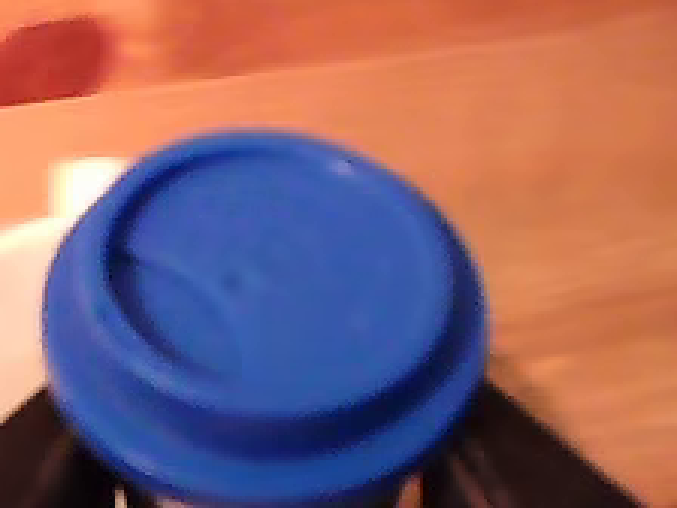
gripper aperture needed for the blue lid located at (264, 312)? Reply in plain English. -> 3.4 centimetres, roughly.
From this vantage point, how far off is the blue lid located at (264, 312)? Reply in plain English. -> 10.4 centimetres from the camera.
